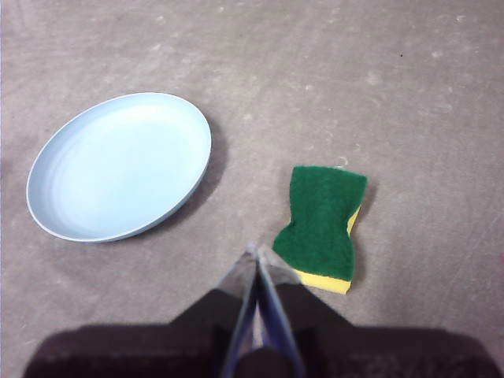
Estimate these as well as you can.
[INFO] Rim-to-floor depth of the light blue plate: 0.02m
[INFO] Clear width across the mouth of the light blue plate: 0.19m
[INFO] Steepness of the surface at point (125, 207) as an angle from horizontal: 1°
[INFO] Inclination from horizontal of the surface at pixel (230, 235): 0°
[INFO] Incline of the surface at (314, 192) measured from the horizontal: 16°
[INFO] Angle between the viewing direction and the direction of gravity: 36°
